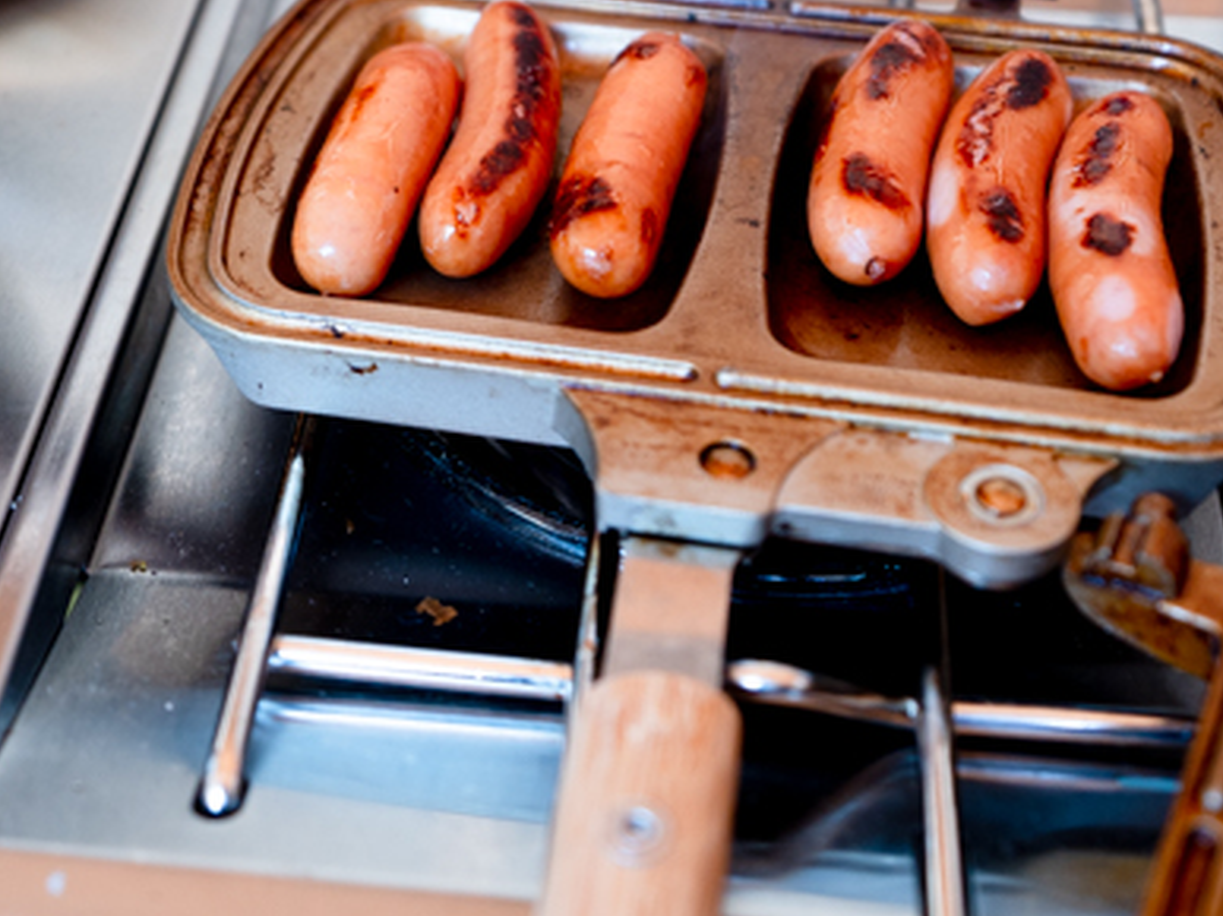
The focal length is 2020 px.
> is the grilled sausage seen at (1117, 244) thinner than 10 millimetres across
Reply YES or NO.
NO
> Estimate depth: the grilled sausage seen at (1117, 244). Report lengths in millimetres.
Maybe 376 millimetres.
